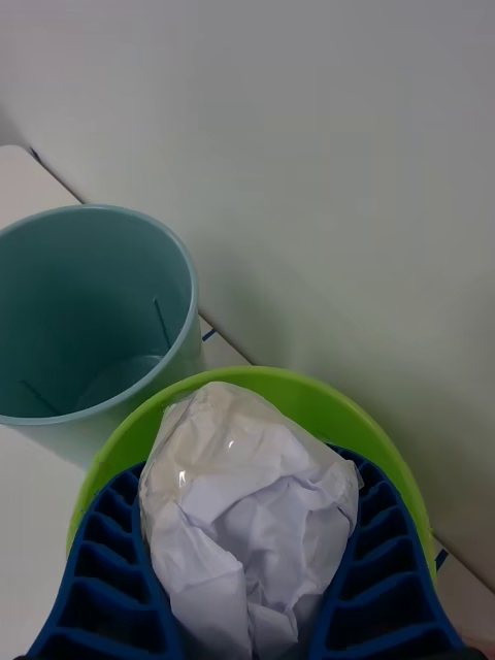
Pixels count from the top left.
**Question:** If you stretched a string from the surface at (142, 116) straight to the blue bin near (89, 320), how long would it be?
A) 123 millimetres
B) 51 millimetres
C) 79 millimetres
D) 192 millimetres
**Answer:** D)

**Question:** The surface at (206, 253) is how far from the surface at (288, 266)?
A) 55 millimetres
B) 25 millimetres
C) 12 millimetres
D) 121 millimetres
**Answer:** D)

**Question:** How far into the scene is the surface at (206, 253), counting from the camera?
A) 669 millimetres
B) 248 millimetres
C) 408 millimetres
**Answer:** C)

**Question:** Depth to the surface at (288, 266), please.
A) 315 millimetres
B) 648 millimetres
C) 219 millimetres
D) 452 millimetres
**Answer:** A)

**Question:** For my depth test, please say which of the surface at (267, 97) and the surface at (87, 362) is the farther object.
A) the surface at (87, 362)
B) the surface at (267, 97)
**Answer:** A)

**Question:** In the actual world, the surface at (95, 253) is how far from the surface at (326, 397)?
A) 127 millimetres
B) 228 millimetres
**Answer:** B)

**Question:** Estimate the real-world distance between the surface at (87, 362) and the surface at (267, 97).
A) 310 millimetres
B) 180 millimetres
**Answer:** A)

